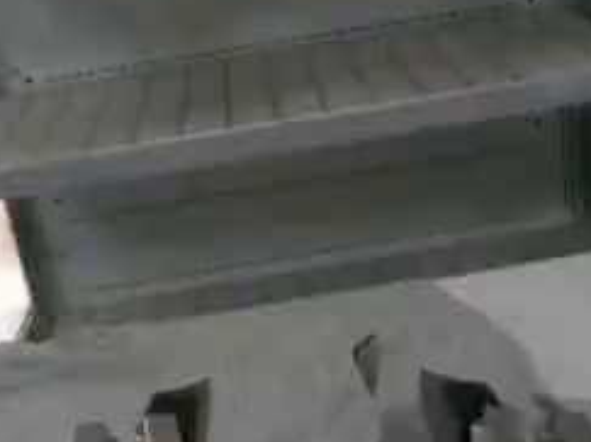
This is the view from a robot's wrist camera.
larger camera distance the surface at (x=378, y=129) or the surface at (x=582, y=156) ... surface at (x=582, y=156)
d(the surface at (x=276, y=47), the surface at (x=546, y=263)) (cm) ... 88.8
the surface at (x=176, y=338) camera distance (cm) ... 40.4
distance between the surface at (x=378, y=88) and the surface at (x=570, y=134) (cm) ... 47.7
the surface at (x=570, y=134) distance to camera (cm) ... 131.3
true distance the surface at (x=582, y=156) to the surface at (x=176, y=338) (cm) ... 106.6
